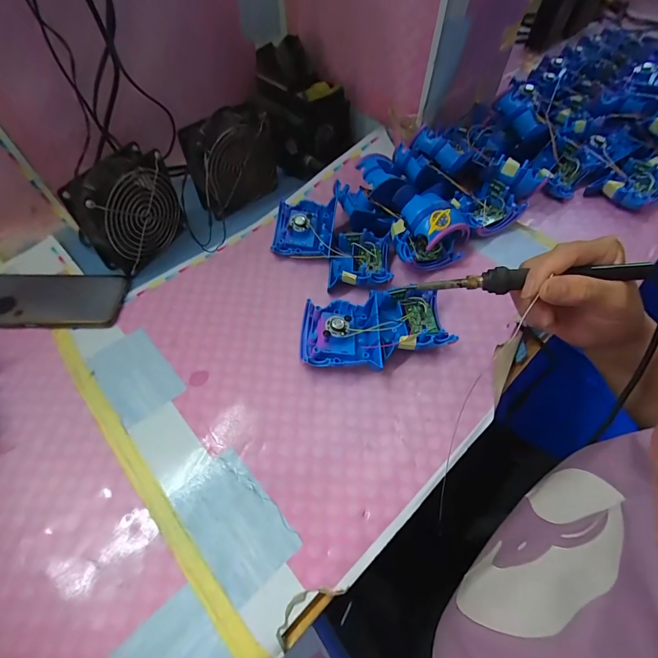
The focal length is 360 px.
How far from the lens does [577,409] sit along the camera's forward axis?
56.7cm

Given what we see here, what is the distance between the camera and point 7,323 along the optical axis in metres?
0.41

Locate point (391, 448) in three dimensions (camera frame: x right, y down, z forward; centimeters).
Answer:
(6.1, 11.6, 35.1)

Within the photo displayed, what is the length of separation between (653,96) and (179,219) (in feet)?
2.45

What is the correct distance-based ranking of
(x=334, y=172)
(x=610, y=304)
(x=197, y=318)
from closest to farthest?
(x=610, y=304)
(x=197, y=318)
(x=334, y=172)

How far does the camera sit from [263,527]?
12.18 inches

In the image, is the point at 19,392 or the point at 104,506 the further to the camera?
the point at 19,392

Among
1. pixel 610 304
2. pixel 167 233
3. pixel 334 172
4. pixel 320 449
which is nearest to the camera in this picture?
pixel 610 304

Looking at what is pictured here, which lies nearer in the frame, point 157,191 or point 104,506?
point 104,506

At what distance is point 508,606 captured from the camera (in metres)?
0.24

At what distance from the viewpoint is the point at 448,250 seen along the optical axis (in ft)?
1.52

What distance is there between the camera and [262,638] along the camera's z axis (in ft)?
0.89

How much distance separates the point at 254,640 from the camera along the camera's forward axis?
26.9 centimetres

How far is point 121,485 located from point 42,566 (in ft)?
0.25

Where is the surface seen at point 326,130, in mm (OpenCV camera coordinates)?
(-3, -314, 567)

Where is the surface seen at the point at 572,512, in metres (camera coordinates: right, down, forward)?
(0.185, 0.139, 0.273)

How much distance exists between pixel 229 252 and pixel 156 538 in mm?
346

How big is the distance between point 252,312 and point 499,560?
34.0 centimetres

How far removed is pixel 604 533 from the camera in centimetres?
23.6

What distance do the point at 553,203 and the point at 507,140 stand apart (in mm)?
121

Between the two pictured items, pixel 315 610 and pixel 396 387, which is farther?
pixel 396 387

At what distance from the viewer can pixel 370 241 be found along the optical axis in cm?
46.6

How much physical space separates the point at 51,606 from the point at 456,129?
713 millimetres
